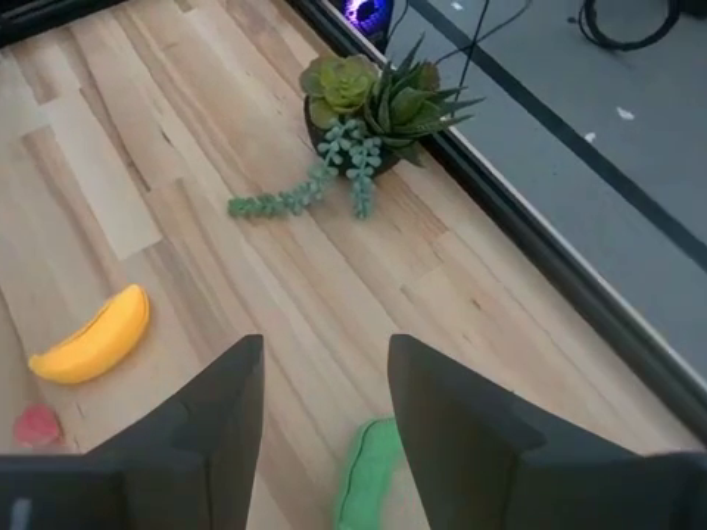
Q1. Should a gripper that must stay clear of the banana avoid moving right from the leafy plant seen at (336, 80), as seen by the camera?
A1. no

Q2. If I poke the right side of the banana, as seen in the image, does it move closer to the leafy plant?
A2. no

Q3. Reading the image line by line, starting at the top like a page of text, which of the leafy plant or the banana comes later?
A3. the banana

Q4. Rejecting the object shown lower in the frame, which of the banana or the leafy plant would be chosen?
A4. the leafy plant

